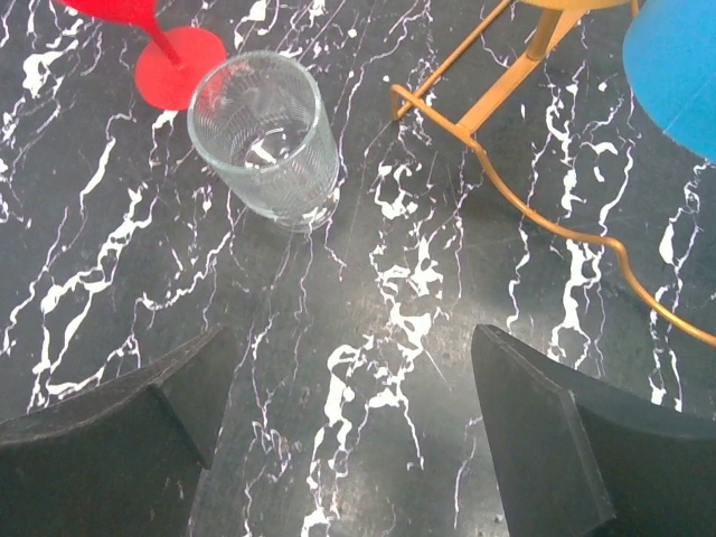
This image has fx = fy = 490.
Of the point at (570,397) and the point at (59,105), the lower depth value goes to the point at (570,397).
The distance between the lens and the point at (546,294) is 31.7 cm.
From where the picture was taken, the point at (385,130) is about 35.4 cm away.
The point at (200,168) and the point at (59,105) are 13.6 cm apart.
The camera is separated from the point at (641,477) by 6.3 cm.
